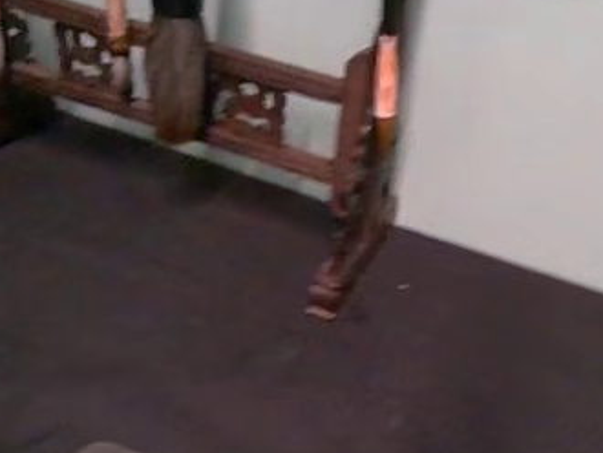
Please compute the straight-line distance between the spot at pixel (443, 362) and the spot at pixel (106, 263). Measure in centimeters.
18.5

Judging from the image, how far is the spot at pixel (70, 35) from the spot at pixel (421, 31)? Measure in centimeters.
19.2

Check whether the spot at pixel (578, 139) lies at a greater depth than the spot at pixel (295, 216).
nope

Estimate the distance between the camera and the spot at pixel (106, 263). Measure in centimeters.
39.4

Camera-to-spot at pixel (70, 35) range? Measure in centimeters.
41.5

Is the spot at pixel (443, 362) farther from the camera than the spot at pixel (222, 4)?
nope

What depth does the camera see the spot at pixel (421, 31) at? Measure in centimeters.
37.1

